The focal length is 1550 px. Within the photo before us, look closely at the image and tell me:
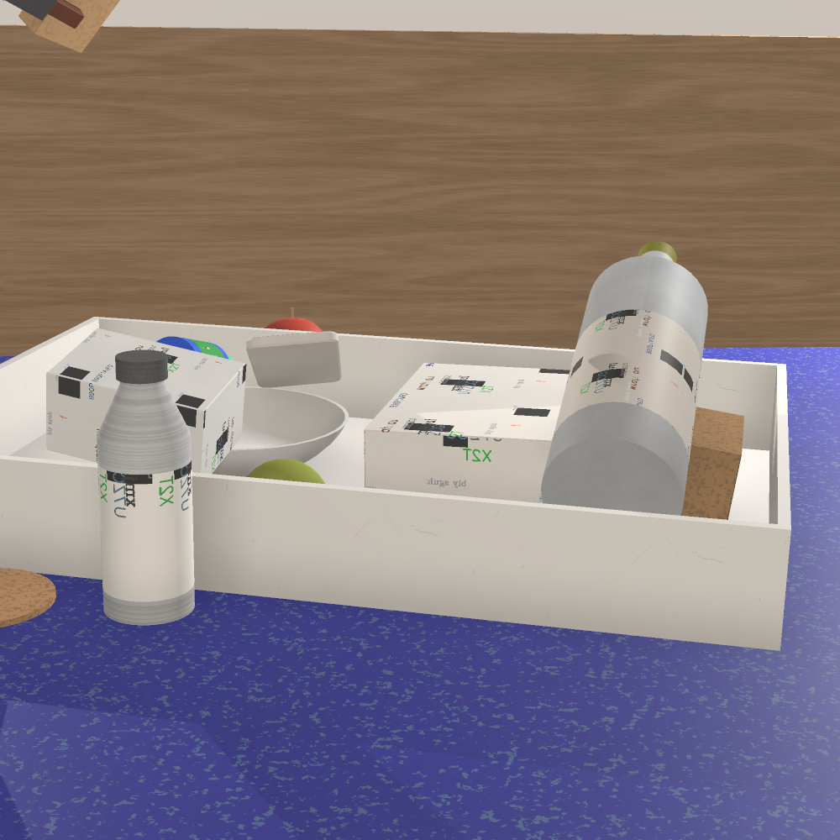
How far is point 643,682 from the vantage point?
86.2 centimetres

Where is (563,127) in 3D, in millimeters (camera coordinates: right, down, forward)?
(156, -320, 1697)

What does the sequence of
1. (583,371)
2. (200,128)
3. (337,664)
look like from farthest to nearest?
(200,128) → (583,371) → (337,664)

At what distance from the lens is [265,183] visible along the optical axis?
1.674 m

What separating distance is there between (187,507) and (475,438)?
0.247 metres

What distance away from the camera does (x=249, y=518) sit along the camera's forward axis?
3.136 ft

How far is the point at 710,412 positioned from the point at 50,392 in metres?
0.466

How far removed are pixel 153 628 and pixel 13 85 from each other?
880mm

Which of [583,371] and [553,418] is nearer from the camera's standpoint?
[583,371]

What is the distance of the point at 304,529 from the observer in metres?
0.950

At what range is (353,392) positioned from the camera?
1339mm

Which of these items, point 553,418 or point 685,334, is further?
point 553,418

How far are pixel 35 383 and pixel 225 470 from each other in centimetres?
21.6

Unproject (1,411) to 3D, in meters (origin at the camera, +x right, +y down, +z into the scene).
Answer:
(-0.324, -0.007, 1.204)

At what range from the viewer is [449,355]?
1.312 meters

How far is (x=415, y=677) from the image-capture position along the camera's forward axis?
86.2cm

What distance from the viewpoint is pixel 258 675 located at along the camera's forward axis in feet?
2.824

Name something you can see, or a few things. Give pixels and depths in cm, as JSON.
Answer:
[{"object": "box", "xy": [713, 464], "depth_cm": 103.7}]
